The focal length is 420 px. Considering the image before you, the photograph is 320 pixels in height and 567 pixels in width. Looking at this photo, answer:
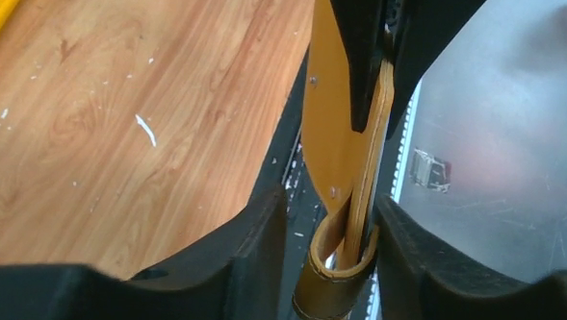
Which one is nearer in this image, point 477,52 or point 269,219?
point 269,219

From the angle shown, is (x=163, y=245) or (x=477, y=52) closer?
(x=163, y=245)

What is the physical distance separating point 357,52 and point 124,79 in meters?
0.336

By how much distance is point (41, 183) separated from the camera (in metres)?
0.352

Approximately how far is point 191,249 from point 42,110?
1.089 ft

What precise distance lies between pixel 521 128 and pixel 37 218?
23.00 inches

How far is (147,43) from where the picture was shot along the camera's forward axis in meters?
0.416

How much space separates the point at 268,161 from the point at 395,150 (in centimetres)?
15.4

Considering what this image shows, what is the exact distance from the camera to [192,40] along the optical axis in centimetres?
43.2

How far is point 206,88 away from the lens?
0.422 m

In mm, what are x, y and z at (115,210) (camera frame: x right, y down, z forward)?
(-138, 42, 363)

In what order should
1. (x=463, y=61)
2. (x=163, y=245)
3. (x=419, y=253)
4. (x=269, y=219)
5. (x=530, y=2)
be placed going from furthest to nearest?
(x=530, y=2) > (x=463, y=61) > (x=163, y=245) > (x=269, y=219) > (x=419, y=253)

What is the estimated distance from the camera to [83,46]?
1.296 ft

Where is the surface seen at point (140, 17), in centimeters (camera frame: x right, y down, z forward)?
(-14.0, -14.1, 42.1)

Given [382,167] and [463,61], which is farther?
[463,61]

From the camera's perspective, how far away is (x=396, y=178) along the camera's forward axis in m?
0.464

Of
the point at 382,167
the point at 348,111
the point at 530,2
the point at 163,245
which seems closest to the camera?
the point at 348,111

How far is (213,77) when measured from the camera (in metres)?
0.429

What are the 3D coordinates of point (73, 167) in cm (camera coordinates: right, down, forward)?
(-17.2, 0.6, 36.3)

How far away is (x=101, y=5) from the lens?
41.2 centimetres

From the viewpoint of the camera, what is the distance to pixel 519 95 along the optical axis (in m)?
0.584

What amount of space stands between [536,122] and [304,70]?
37.2 centimetres

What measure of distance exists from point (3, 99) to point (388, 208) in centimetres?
35.7
